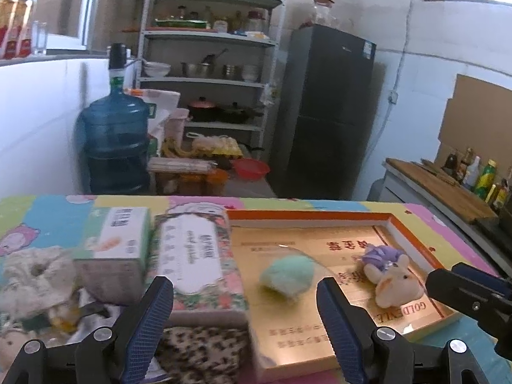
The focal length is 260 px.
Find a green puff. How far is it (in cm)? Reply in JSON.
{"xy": [288, 276], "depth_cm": 25.5}
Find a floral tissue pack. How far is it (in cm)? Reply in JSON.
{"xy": [194, 266], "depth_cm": 22.0}
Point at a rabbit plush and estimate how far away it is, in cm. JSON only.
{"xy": [393, 281], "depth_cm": 26.4}
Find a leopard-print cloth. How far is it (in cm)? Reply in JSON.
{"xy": [205, 372], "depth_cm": 16.8}
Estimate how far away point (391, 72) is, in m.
1.69
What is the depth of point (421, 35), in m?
1.29
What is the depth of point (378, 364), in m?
0.06
